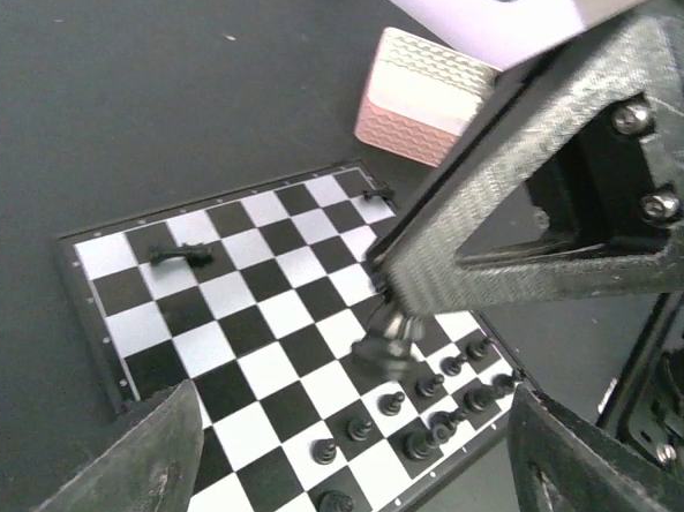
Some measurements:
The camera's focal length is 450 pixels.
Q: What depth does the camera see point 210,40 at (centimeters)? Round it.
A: 53 cm
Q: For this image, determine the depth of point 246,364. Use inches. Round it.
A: 12 in
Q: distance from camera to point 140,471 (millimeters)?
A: 70 mm
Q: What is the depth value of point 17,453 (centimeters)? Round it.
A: 26 cm
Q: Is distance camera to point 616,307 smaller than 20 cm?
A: No
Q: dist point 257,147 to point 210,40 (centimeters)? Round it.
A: 18 cm
